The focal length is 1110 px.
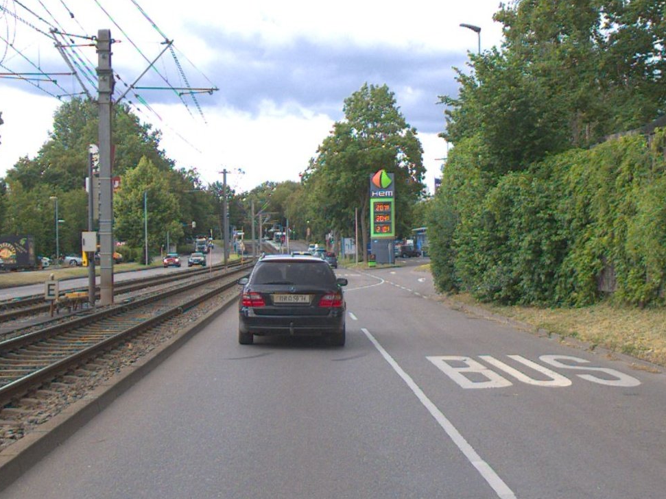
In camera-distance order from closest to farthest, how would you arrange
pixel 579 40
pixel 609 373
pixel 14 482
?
pixel 14 482, pixel 609 373, pixel 579 40

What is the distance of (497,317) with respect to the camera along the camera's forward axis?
2601cm

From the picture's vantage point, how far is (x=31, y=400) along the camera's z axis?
11.0 meters

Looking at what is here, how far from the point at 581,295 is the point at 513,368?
32.4ft

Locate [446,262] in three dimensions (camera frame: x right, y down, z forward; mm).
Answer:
(3749, 402, 36411)

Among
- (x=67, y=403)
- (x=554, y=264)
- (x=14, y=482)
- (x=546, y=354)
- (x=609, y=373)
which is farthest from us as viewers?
(x=554, y=264)

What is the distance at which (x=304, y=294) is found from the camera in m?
17.2

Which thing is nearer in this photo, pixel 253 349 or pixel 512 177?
pixel 253 349

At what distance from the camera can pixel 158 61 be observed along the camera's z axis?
104 feet

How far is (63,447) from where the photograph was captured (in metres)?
8.66

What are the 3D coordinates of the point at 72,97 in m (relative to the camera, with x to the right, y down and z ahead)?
(-7.57, -4.20, 32.07)

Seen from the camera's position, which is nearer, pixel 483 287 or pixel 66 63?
pixel 483 287

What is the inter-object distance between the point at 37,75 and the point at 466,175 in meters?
12.6

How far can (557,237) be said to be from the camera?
83.0ft

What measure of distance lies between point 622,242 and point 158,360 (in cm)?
1030

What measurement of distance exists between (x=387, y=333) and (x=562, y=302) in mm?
5743

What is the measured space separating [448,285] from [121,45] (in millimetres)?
12900

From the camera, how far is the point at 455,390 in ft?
41.5

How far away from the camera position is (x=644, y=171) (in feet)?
65.9

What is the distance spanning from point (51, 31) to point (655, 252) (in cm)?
1978

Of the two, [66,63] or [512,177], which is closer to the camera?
[512,177]

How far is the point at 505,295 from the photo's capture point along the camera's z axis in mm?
27515

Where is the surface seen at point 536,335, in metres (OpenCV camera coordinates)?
(3.82, 1.54, 20.79)
